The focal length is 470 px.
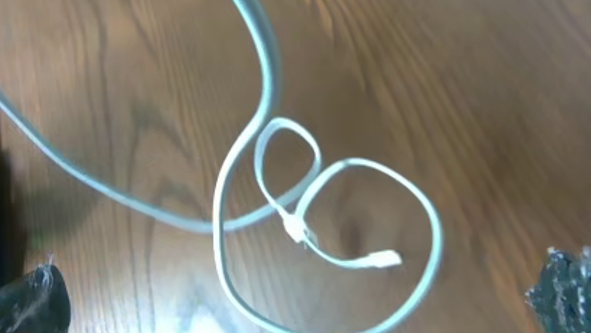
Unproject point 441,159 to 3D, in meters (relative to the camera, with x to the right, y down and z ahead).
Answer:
(0.127, -0.007, 0.410)

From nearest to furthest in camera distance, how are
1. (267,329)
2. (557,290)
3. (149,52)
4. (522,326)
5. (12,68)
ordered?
(557,290) → (522,326) → (267,329) → (149,52) → (12,68)

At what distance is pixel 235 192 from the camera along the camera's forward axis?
43.5 cm

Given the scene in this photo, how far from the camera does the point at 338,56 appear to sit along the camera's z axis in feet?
1.57

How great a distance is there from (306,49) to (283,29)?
0.04m

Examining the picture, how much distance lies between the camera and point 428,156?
41.3 centimetres

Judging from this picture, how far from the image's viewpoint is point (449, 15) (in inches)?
18.67

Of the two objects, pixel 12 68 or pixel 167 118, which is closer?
pixel 167 118

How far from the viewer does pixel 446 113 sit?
42.8 centimetres

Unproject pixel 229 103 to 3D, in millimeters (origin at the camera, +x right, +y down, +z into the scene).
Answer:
(-68, -66, 480)

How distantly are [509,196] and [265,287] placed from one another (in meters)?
0.21

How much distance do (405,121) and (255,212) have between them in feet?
0.53

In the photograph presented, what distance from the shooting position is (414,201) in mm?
399

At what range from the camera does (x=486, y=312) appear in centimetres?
35.3

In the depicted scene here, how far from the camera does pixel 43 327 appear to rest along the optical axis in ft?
0.29

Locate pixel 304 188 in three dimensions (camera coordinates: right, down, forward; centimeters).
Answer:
(0.8, 1.9, 42.2)

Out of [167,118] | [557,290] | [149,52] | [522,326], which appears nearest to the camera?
[557,290]

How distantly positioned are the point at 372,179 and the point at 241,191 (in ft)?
0.39

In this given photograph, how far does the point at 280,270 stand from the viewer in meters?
0.40

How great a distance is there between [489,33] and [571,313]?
426mm

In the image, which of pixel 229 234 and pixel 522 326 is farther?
pixel 229 234

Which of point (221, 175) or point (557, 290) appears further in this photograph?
point (221, 175)

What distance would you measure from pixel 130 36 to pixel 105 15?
0.197 ft
